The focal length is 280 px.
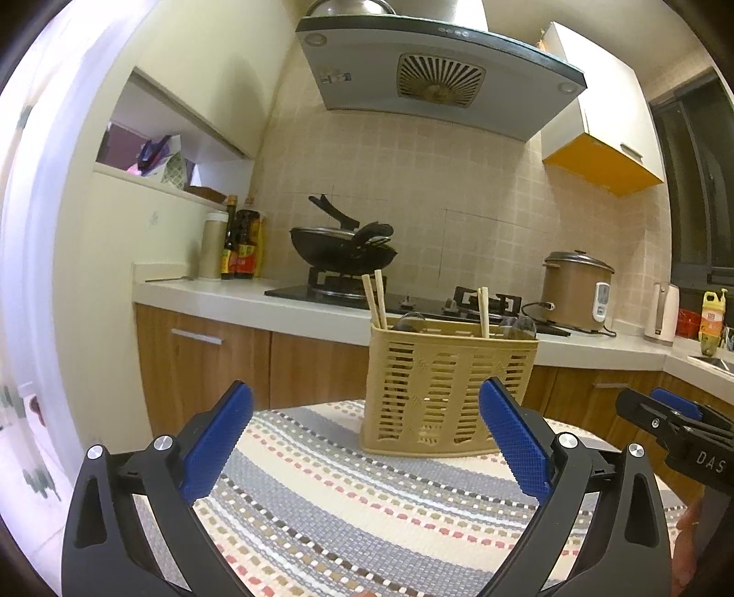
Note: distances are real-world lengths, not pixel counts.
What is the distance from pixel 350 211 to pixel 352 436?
0.896 metres

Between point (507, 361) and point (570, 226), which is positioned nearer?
point (507, 361)

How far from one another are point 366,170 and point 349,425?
3.164 feet

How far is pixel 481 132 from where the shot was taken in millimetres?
968

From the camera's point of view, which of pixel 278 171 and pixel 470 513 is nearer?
pixel 470 513

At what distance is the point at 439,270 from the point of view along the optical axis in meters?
1.052

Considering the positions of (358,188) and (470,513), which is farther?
(358,188)

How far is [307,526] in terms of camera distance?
17.2 centimetres

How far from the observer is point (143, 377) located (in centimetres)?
55.4

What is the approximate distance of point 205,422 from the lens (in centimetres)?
7.7

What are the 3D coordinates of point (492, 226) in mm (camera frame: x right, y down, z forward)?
(500, -308, 1018)

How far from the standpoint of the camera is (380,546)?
0.158 meters

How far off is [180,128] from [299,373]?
2.845 ft

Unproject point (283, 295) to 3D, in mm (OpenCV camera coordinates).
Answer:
(-178, -17, 587)

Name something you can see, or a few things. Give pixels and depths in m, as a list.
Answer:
- striped tablecloth (367, 505): 0.204 m
- black wok (342, 246): 0.662 m
- tan slotted utensil basket (447, 391): 0.268 m

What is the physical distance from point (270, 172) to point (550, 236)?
121.9cm

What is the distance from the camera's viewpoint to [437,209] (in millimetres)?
1026

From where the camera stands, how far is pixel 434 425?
27.5 cm
